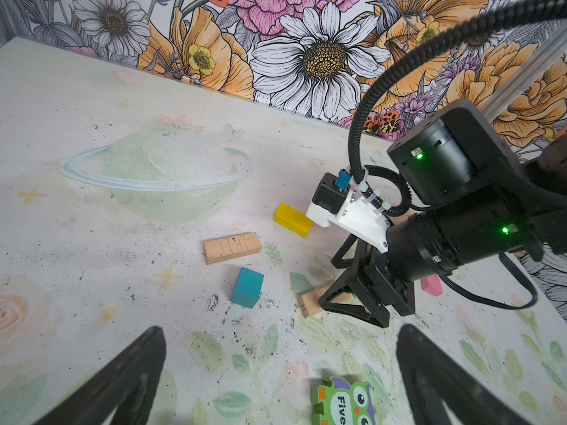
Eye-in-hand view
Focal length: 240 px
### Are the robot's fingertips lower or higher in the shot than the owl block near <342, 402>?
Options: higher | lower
higher

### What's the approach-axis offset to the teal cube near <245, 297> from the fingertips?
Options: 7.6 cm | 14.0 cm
14.0 cm

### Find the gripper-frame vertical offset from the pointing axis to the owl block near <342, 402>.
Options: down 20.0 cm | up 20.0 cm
down 20.0 cm

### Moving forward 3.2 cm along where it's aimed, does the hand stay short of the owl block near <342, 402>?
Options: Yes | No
Yes

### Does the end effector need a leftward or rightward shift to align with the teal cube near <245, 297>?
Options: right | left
left

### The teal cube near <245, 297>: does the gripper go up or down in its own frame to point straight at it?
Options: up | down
down

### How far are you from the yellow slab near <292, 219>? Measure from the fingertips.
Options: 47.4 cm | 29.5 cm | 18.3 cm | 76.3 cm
29.5 cm

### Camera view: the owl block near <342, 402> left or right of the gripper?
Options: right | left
right

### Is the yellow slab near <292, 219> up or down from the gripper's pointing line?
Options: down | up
down

